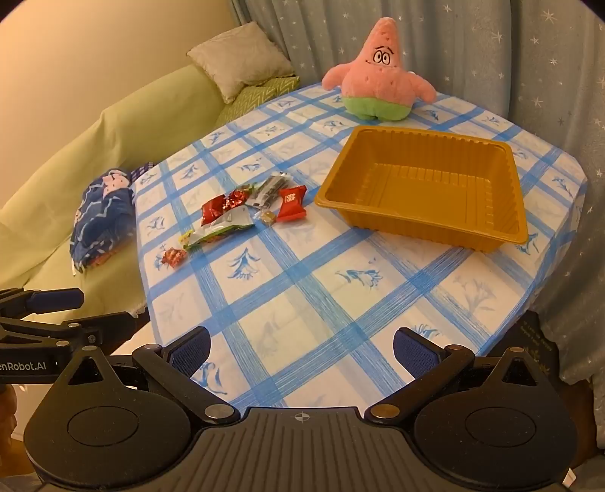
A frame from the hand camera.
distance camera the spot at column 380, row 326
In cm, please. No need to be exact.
Somewhere near 30 centimetres.

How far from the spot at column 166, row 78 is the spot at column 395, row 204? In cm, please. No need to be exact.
Around 148 centimetres.

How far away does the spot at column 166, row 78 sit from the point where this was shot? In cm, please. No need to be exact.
The spot at column 166, row 78 sits about 118 centimetres away.

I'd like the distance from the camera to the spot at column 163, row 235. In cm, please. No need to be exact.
The camera is 49 centimetres from the spot at column 163, row 235.

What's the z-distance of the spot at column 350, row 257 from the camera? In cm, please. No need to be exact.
37 centimetres or so.

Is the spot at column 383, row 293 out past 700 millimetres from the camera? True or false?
False.

